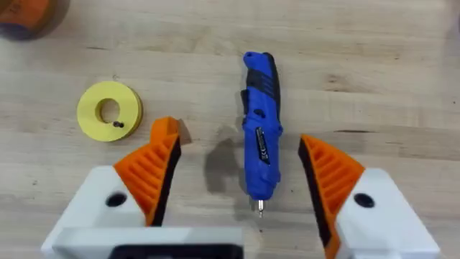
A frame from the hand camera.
- what is distance of the yellow spool at (101,130) to the camera
A. 24 cm
B. 15 cm
C. 9 cm
D. 38 cm
- D
- How broad is the yellow spool at (101,130)?
A. 5 cm
B. 9 cm
C. 34 cm
D. 18 cm
- B
- Tell me the distance from the camera to the blue screwdriver at (261,97).
A. 17 cm
B. 36 cm
C. 25 cm
D. 12 cm
- B
